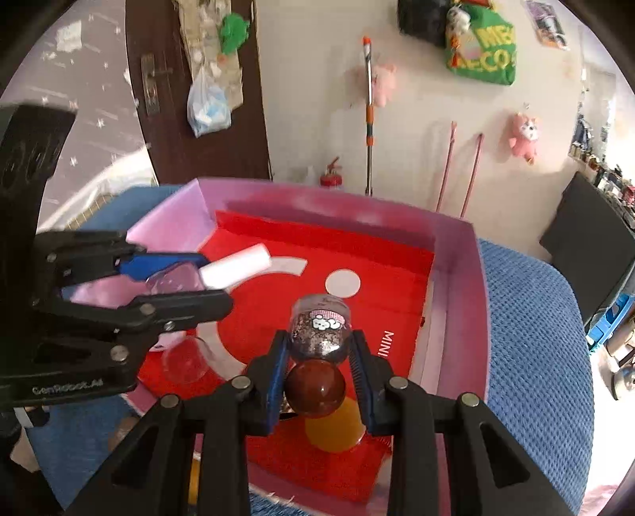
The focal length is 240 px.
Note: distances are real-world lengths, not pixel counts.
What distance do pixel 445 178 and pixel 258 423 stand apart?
51.12 inches

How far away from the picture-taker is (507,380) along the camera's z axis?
0.474ft

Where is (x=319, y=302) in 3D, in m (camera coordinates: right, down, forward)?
(0.001, 0.013, 0.117)

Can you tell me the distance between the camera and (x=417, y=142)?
39.66 inches

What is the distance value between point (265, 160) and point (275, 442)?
1537mm

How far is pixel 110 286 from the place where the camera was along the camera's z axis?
182 mm

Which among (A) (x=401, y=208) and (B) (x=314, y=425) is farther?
(A) (x=401, y=208)

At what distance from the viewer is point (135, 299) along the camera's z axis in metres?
0.088

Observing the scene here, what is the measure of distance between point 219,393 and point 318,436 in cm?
8.3

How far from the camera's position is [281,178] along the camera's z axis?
150.9 centimetres

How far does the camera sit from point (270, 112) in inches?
46.36

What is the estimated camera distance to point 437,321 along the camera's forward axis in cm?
18.6

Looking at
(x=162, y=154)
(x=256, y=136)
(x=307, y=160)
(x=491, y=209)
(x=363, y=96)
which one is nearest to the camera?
(x=162, y=154)

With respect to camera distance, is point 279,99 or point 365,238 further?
point 279,99

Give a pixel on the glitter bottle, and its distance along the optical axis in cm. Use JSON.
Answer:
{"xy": [320, 329], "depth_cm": 10.6}

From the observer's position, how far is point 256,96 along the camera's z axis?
3.508 ft

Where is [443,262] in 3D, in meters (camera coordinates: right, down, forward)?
(0.117, -0.013, 0.207)

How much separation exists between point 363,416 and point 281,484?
9.7 centimetres
